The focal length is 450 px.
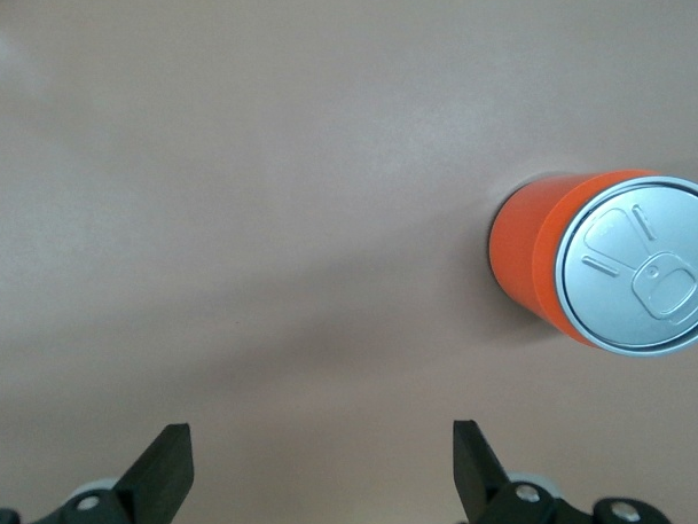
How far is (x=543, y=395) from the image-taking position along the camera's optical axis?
2.067 ft

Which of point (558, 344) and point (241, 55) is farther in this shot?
point (558, 344)

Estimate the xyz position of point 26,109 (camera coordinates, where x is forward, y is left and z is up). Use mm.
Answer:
(604, 439, 208)

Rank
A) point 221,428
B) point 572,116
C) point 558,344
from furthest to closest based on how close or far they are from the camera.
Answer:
point 221,428 > point 558,344 > point 572,116

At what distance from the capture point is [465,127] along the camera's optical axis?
0.58 m

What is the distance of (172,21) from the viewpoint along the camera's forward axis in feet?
1.89

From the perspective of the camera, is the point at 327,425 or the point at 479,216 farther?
the point at 327,425

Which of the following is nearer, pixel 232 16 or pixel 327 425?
pixel 232 16

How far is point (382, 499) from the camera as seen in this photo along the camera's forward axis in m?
0.67

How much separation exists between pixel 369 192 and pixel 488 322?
0.25m

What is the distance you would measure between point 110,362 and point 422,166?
1.753 feet

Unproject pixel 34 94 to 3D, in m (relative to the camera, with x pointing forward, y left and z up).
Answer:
(0.601, 0.425, 0.227)

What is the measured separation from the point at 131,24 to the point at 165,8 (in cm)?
5.1

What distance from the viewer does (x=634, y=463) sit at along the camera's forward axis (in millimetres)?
638

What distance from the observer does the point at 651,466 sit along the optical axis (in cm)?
63.7

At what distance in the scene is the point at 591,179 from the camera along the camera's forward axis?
419 mm

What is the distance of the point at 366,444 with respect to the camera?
0.66 meters

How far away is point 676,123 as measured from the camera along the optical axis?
56.5 centimetres

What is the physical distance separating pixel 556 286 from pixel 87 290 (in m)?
0.62

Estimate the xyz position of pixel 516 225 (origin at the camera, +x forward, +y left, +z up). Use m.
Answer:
(0.503, -0.191, 0.042)

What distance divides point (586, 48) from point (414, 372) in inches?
18.99

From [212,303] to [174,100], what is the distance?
28.1 centimetres

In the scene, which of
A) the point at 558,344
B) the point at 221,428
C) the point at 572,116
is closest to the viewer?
the point at 572,116
